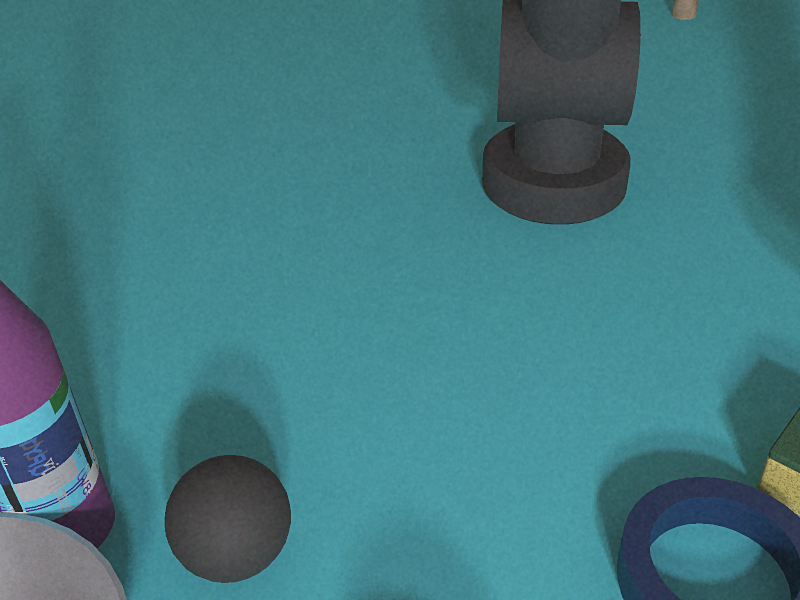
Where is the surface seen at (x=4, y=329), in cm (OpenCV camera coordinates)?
(-18.2, 1.4, 41.5)

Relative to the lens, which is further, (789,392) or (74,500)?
(789,392)

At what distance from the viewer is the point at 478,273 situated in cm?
69.7

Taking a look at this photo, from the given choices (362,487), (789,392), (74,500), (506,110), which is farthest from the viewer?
(506,110)

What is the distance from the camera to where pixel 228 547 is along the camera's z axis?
45.3 centimetres

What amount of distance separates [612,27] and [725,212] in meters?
0.19

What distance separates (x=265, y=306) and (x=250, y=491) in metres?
0.23

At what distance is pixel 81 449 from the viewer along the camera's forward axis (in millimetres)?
478

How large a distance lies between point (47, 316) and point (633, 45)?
47.8 centimetres

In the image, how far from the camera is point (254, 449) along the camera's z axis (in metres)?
0.56

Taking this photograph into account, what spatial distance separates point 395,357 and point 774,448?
249 mm

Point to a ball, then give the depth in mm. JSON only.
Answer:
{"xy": [227, 518], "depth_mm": 453}

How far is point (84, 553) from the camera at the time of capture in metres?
0.45

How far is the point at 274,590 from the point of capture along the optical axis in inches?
19.20

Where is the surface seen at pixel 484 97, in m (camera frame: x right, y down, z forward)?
(0.086, -0.207, 0.921)

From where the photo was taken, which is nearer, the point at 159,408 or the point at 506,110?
the point at 159,408

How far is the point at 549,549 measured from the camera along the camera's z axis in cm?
50.2

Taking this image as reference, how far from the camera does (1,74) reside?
99.7 centimetres
